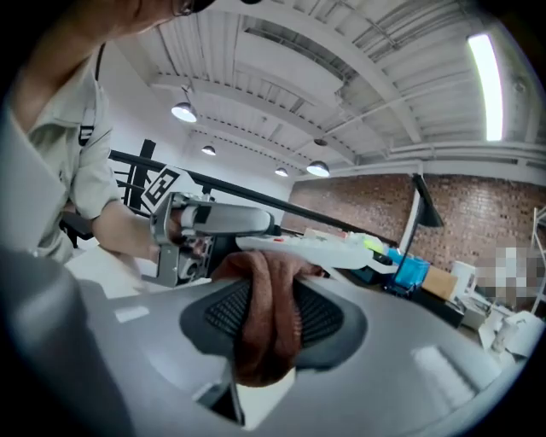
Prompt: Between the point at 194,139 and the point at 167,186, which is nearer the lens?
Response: The point at 167,186

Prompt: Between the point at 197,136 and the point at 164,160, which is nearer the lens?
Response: The point at 164,160

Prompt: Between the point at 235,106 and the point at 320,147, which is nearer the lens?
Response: The point at 235,106

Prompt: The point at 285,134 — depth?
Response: Approx. 3.56m

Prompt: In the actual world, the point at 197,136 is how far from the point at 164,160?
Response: Approx. 1.87m

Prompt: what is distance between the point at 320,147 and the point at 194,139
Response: Approx. 5.29m

